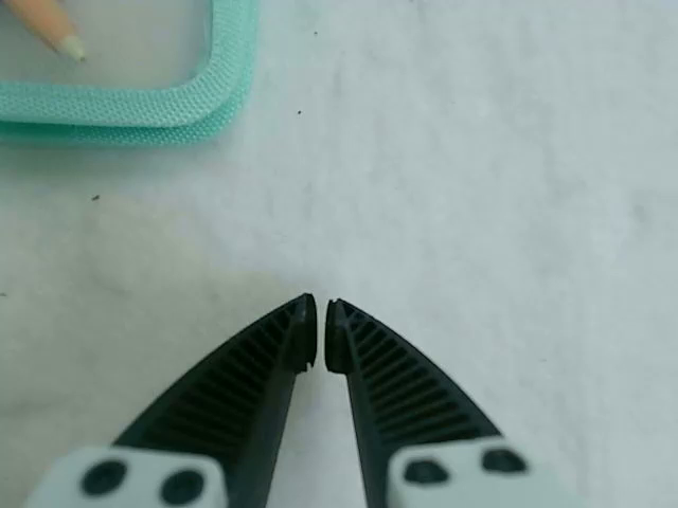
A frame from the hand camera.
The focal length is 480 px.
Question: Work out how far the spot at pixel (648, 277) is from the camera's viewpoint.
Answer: Roughly 16.6 centimeters from the viewpoint.

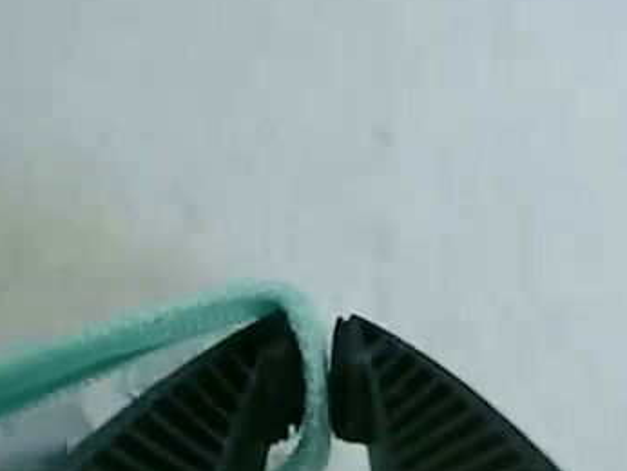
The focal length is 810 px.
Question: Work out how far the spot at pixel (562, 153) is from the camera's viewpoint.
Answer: Roughly 33.6 centimeters from the viewpoint.

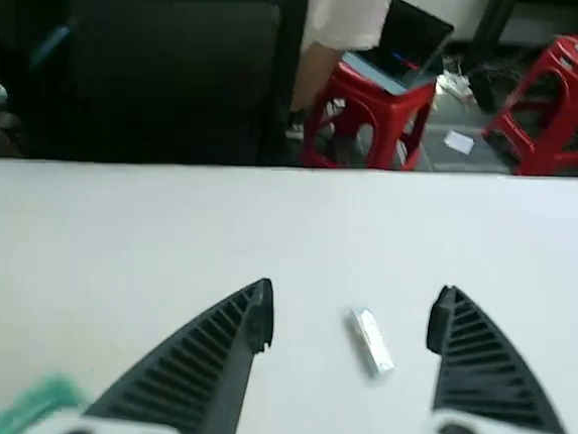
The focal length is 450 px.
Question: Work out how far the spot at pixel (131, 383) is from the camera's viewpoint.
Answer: Roughly 9.0 centimeters from the viewpoint.

